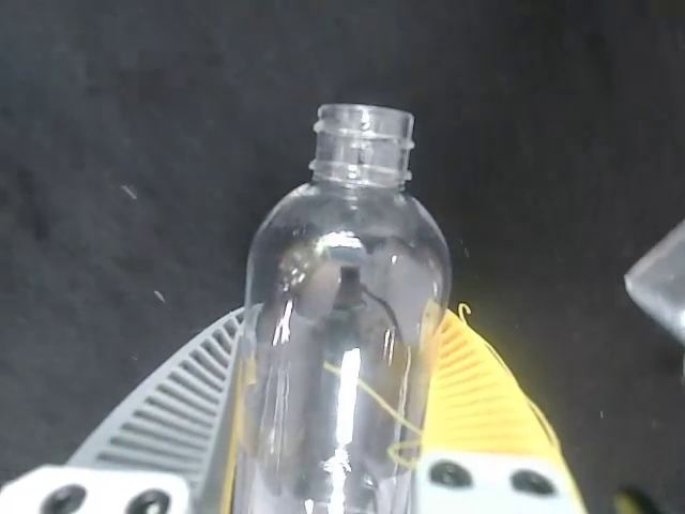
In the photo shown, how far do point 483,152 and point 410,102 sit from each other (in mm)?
21

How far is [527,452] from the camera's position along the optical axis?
3.23 inches

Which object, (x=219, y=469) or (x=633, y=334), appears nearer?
(x=219, y=469)

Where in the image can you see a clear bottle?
[347,235]

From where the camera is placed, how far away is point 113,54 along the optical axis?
0.093m

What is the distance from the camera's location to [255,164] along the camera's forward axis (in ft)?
0.348

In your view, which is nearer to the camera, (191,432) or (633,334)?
(191,432)

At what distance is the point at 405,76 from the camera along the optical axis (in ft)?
0.323

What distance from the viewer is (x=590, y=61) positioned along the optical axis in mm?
100

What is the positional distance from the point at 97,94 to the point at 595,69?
101 millimetres

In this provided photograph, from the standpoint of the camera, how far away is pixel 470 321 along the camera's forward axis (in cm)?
13.4

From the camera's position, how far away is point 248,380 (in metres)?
0.105

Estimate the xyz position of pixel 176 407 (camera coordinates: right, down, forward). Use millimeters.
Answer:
(-29, 30, 93)

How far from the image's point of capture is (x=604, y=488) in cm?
18.0

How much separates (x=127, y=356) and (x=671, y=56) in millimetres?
146

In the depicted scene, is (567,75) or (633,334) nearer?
(567,75)

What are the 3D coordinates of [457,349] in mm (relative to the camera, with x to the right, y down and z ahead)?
(29, 22, 110)

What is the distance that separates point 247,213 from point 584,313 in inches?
3.78
